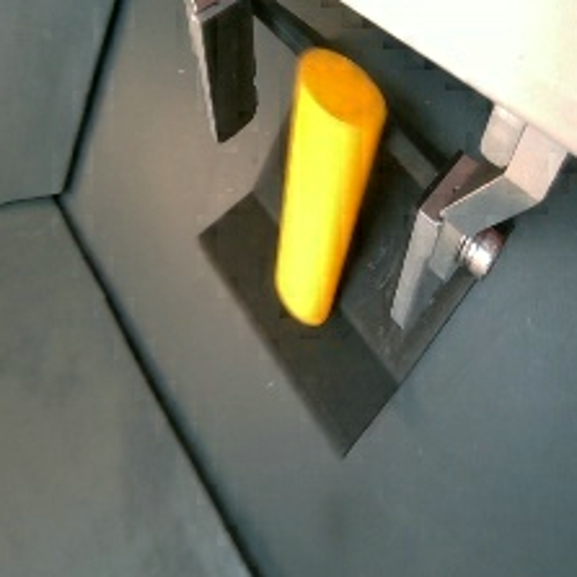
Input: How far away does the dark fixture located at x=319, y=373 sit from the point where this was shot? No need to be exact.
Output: 8in
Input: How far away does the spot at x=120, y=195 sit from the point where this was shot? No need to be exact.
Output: 13in
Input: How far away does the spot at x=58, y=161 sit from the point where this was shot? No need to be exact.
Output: 14in
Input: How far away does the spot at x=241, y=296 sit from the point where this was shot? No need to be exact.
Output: 9in
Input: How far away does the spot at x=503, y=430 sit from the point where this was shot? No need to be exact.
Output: 7in
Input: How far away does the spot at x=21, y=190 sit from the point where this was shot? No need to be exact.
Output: 14in
